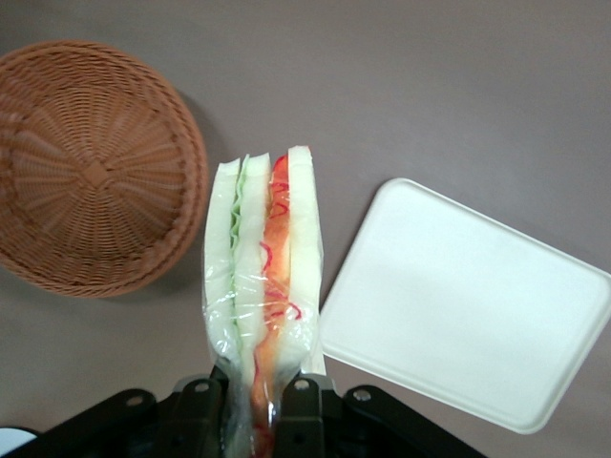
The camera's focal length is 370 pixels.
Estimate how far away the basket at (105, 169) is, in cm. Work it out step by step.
True span ≈ 28.7 cm
Edge pixels: (104, 45), (104, 296)
Span in the image = 296 - 45 = 251 px
Depth = focal length · true span / span in the image = 370 · 28.7 / 251 = 42.3 cm
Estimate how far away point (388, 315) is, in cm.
51.9
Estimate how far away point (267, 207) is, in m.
0.137
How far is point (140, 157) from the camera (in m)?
0.460
